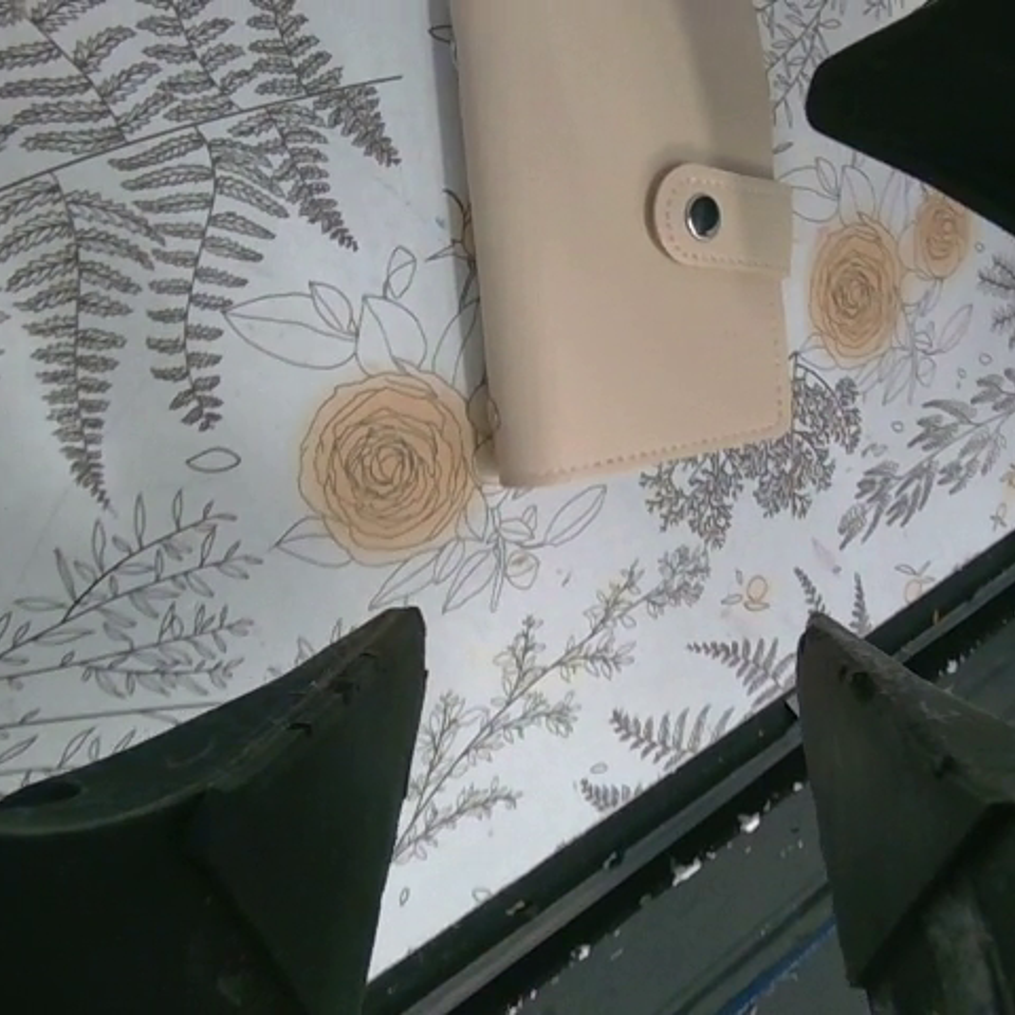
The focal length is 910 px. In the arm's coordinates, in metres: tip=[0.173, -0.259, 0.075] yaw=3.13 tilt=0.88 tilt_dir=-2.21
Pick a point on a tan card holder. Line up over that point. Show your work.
Tan card holder: at (629, 199)
Going straight down, the gripper lands at: (433, 553)
Error right in the image ≈ 0.038 m
Error up in the image ≈ 0.076 m
Image right, in the arm's axes = (cos(yaw), sin(yaw)) = (cos(3.13), sin(3.13)) = (-1.000, 0.012)
Image up, in the arm's axes = (-sin(yaw), cos(yaw)) = (-0.012, -1.000)
Move = error right * image right + error up * image up = 0.038 * (-1.000, 0.012) + 0.076 * (-0.012, -1.000) = (-0.039, -0.076) m
Goal = tip + move = (0.173, -0.259) + (-0.039, -0.076) = (0.134, -0.335) m
Distance to move = sqrt((-0.039)^2 + (-0.076)^2) = 0.085 m
Already lined up (within 0.02 m)? 0.085 >= 0.02, so no
